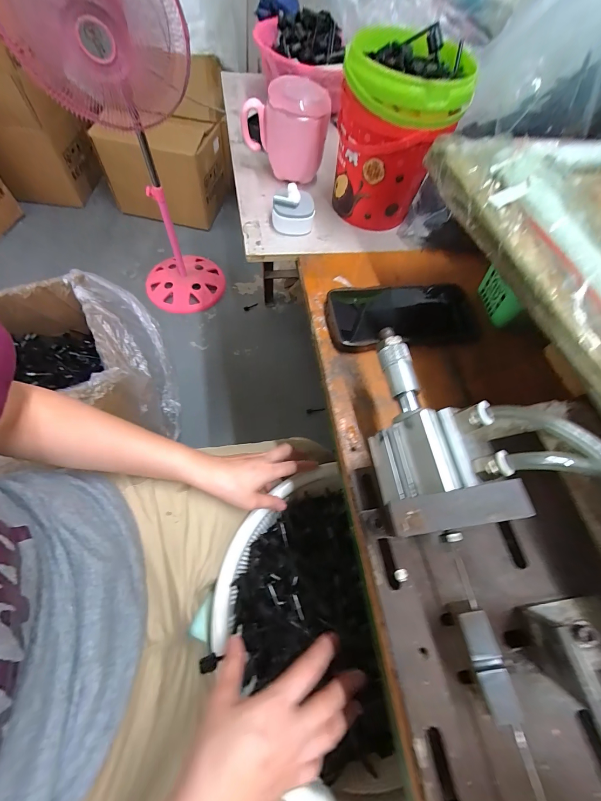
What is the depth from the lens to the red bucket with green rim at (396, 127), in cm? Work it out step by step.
Edge pixels: (402, 27), (382, 231)
Actual span across the view ≈ 24.8 cm
Apparent span = √((402 - 382)² + (231 - 27)²) = 205 px
Focal length ≈ 310 px
Depth = focal length · actual span / apparent span = 310 · 24.8 / 205 = 37.5 cm
